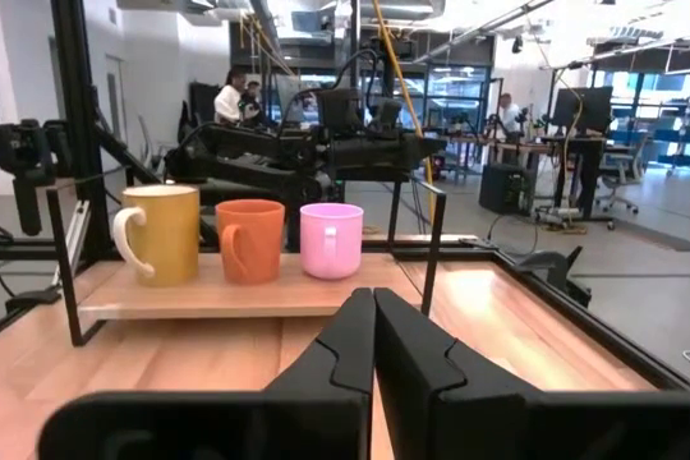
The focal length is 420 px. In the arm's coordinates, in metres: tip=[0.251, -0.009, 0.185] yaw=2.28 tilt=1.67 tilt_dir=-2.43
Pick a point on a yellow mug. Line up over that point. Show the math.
Yellow mug: pixel (155, 229)
Going straight down, the gripper lands: below the picture
Offset right in the picture ≈ -0.225 m
Offset up in the picture ≈ 0.377 m
Picture right, in the arm's axes = (cos(yaw), sin(yaw)) = (cos(2.28), sin(2.28)) = (-0.651, 0.759)
Picture up, in the arm's axes = (-sin(yaw), cos(yaw)) = (-0.759, -0.651)
Move = offset right · picture right + offset up · picture up = -0.225 · (-0.651, 0.759) + 0.377 · (-0.759, -0.651) = (-0.140, -0.416) m
Goal = tip + move = (0.251, -0.009) + (-0.140, -0.416) = (0.111, -0.425) m
Length of the move = √((-0.140)² + (-0.416)²) = 0.439 m
Lined up before the move (within 0.02 m)? 0.439 ≥ 0.02, so no
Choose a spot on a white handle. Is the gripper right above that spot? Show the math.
White handle: pixel (127, 212)
Going straight down, the gripper lands: below the picture
Offset right in the picture ≈ -0.248 m
Offset up in the picture ≈ 0.360 m
Picture right, in the arm's axes = (cos(yaw), sin(yaw)) = (cos(2.28), sin(2.28)) = (-0.651, 0.759)
Picture up, in the arm's axes = (-sin(yaw), cos(yaw)) = (-0.759, -0.651)
Move = offset right · picture right + offset up · picture up = -0.248 · (-0.651, 0.759) + 0.360 · (-0.759, -0.651) = (-0.112, -0.423) m
Goal = tip + move = (0.251, -0.009) + (-0.112, -0.423) = (0.139, -0.432) m
Length of the move = √((-0.112)² + (-0.423)²) = 0.438 m
Lined up (within 0.02 m)? 0.438 ≥ 0.02, so no
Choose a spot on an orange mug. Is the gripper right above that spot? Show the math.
Orange mug: pixel (248, 217)
Going straight down, the gripper lands: below the picture
Offset right in the picture ≈ -0.116 m
Offset up in the picture ≈ 0.387 m
Picture right, in the arm's axes = (cos(yaw), sin(yaw)) = (cos(2.28), sin(2.28)) = (-0.651, 0.759)
Picture up, in the arm's axes = (-sin(yaw), cos(yaw)) = (-0.759, -0.651)
Move = offset right · picture right + offset up · picture up = -0.116 · (-0.651, 0.759) + 0.387 · (-0.759, -0.651) = (-0.218, -0.340) m
Goal = tip + move = (0.251, -0.009) + (-0.218, -0.340) = (0.033, -0.349) m
Length of the move = √((-0.218)² + (-0.340)²) = 0.404 m
Lined up (within 0.02 m)? 0.404 ≥ 0.02, so no
